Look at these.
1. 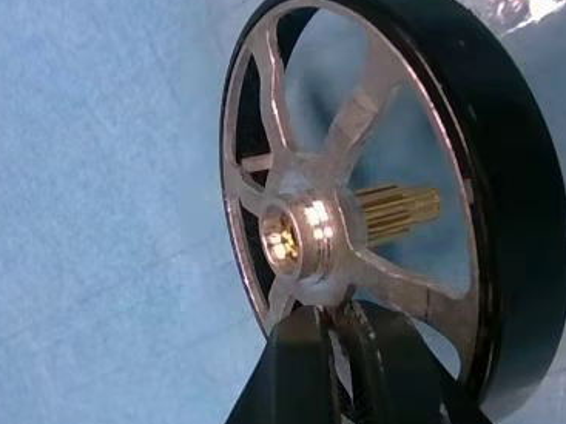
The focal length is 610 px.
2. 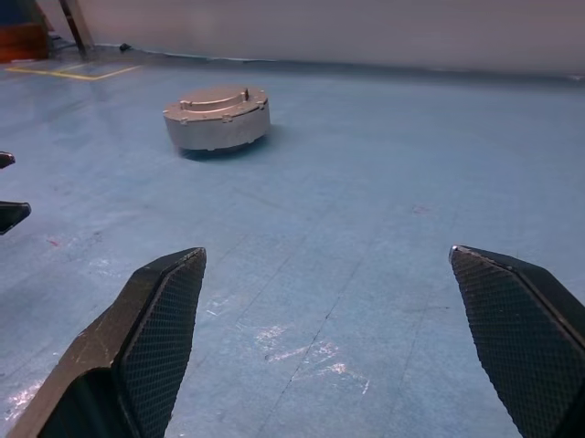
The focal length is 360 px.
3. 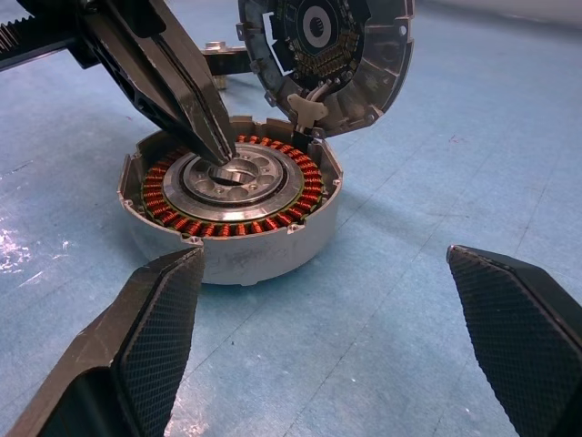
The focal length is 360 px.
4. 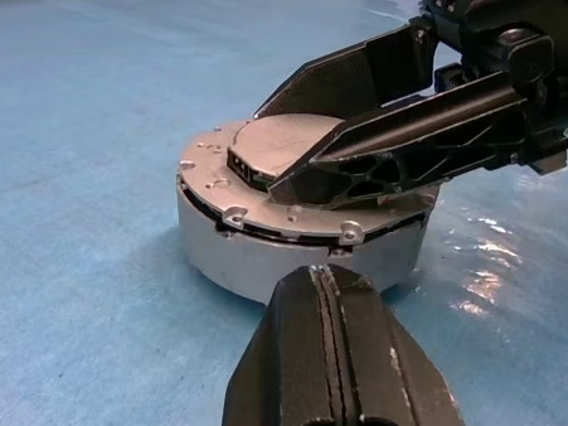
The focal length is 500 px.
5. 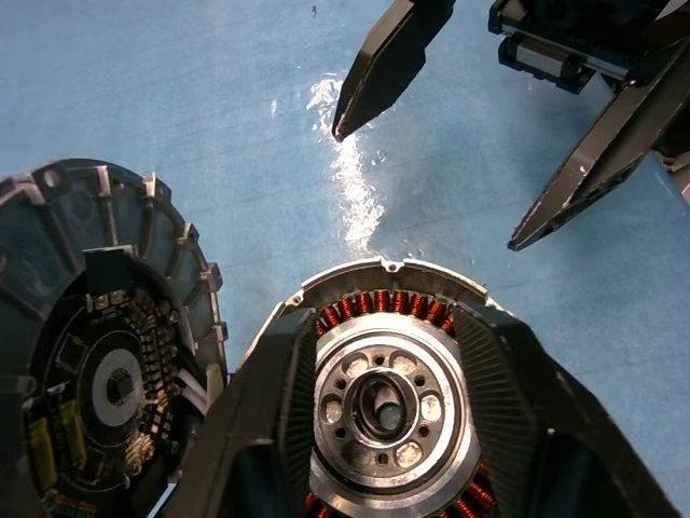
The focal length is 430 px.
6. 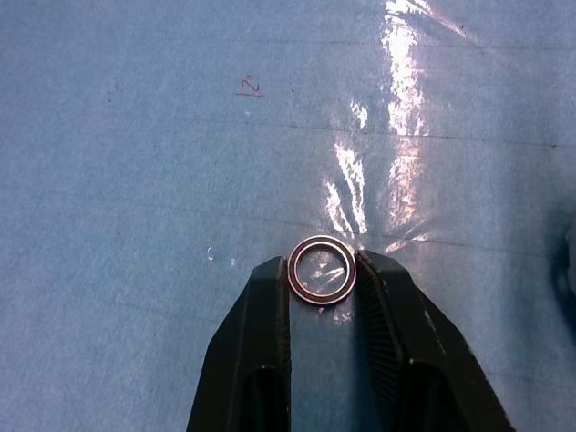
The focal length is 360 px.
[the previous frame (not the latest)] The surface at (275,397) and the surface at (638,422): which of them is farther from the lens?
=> The surface at (638,422) sits farther back.
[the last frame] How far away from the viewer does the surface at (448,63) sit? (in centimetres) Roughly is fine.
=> Looks like 12 cm.
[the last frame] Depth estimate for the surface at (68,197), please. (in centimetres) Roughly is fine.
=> It's 13 cm away.
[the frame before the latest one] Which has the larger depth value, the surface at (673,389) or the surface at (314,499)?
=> The surface at (673,389) is further.
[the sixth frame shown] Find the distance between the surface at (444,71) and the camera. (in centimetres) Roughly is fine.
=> It's 12 cm away.
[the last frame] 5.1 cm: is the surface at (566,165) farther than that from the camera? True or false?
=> true
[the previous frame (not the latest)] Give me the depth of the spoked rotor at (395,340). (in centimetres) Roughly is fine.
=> Approximately 13 cm.
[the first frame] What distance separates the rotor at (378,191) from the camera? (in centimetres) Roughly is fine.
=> Somewhere near 11 cm.
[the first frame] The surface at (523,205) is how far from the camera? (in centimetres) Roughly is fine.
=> Approximately 8 cm.
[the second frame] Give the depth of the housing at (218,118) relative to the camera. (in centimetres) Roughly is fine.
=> That's 30 cm.
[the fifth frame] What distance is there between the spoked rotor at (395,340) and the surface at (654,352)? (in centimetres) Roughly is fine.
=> 10 cm or so.
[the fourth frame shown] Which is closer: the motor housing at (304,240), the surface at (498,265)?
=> The nearer one is the motor housing at (304,240).
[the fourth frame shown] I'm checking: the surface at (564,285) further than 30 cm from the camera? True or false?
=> false
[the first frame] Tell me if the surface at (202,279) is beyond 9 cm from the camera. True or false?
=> true
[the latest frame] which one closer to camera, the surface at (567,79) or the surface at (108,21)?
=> Looks like the surface at (567,79).
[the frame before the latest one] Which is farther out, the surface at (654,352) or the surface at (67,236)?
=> The surface at (654,352), by depth.
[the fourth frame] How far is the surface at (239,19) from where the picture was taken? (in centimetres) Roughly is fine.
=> Its depth is about 46 cm.
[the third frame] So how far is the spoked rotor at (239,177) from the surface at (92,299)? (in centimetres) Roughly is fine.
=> 8 cm or so.
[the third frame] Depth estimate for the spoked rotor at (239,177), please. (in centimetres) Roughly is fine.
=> Roughly 16 cm.
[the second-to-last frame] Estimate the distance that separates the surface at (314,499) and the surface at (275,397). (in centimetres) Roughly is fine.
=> Roughly 6 cm.
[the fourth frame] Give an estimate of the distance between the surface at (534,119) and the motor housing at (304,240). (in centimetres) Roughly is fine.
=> They're about 7 cm apart.
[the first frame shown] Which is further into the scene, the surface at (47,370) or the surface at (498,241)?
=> The surface at (47,370) is further.
